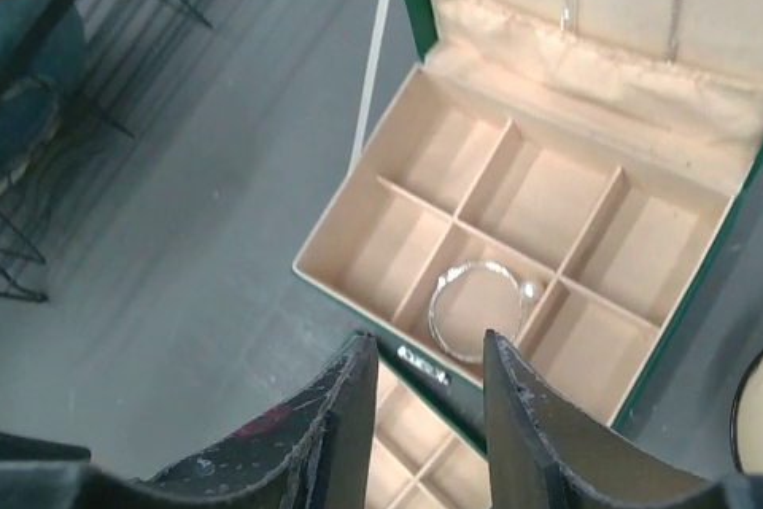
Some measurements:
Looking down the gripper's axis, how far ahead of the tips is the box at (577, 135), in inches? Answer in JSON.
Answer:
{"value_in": 9.0}
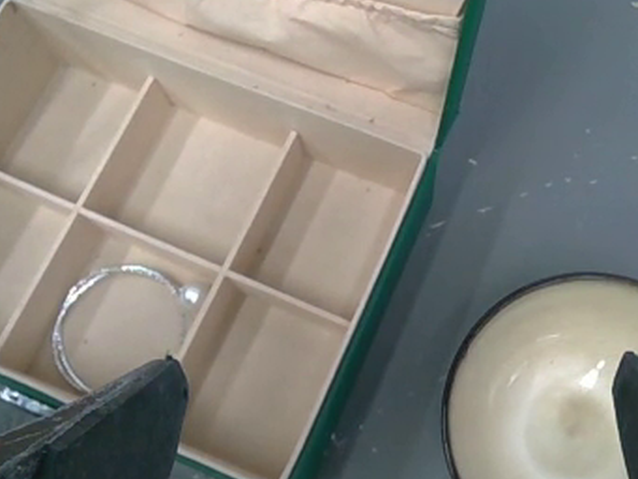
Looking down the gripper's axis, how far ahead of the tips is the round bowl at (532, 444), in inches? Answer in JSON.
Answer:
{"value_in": 3.3}
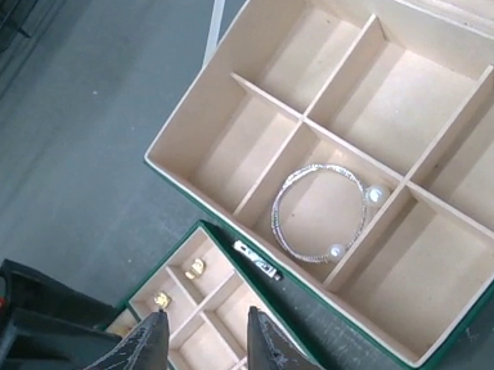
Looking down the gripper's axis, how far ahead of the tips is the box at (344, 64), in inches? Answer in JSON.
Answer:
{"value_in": 8.8}
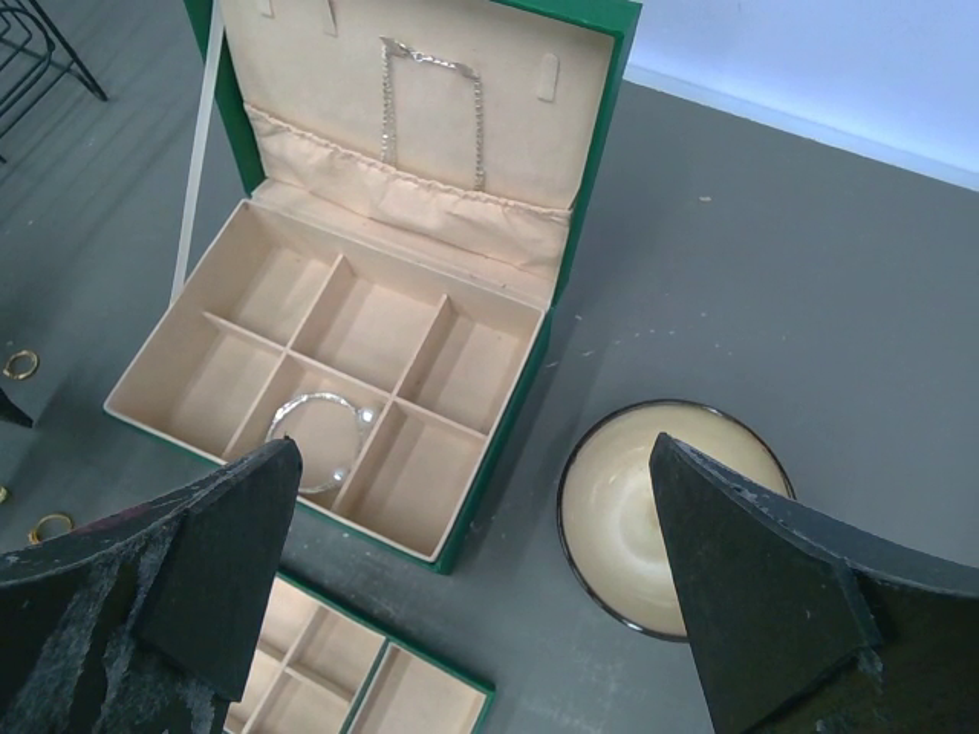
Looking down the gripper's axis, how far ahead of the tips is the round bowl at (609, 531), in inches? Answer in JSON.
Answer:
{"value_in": 3.2}
